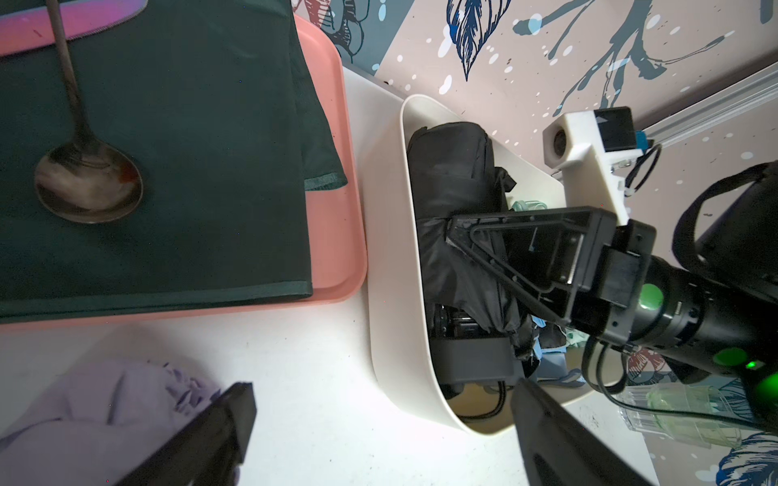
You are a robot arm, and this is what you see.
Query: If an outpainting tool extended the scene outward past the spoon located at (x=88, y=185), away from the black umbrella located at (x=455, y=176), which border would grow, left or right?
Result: left
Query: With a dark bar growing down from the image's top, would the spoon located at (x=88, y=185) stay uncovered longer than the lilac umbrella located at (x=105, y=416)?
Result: no
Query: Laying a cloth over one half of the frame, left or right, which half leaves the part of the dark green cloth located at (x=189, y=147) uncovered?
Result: right
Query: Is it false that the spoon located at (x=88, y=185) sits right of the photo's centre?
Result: yes
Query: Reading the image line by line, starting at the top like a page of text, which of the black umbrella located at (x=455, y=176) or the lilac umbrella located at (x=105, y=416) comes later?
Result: the lilac umbrella
